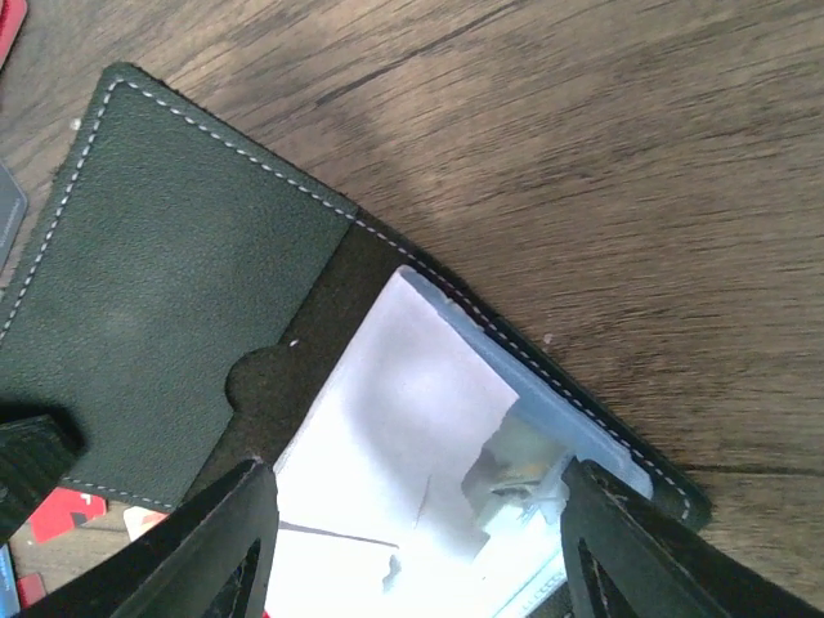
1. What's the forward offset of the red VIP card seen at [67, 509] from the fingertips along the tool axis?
8.3 centimetres along the approach axis.
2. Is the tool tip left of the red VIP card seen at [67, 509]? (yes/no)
No
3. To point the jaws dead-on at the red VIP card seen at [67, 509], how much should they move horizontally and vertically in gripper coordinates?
Go 14.9 centimetres to the left and 9.6 centimetres down.
